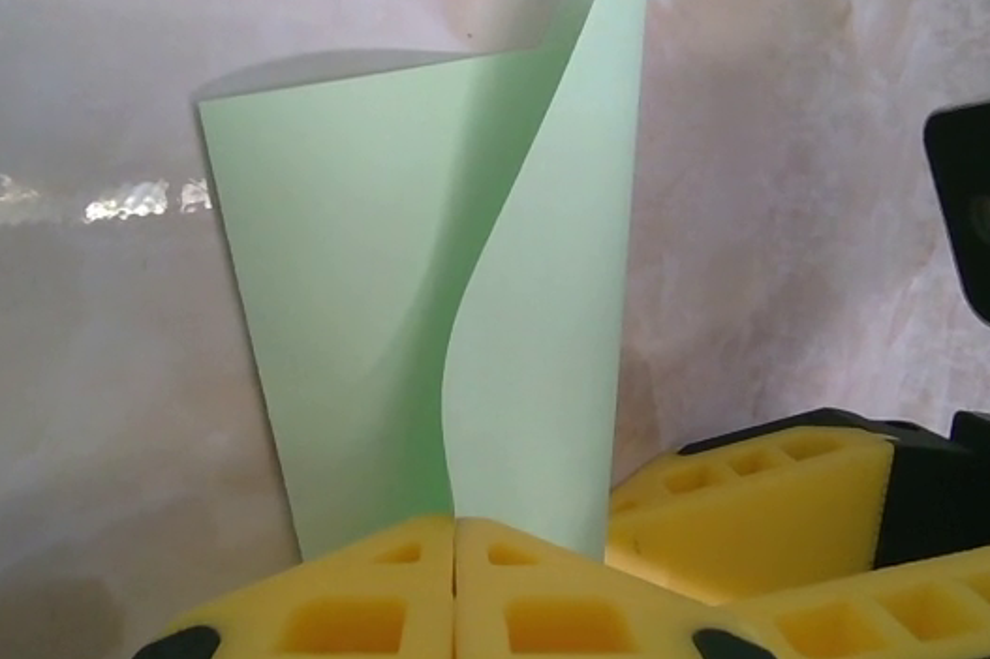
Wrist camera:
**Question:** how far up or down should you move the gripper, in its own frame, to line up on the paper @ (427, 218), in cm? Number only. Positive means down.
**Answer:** -3.7

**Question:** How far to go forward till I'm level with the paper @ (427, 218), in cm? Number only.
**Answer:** 2.1

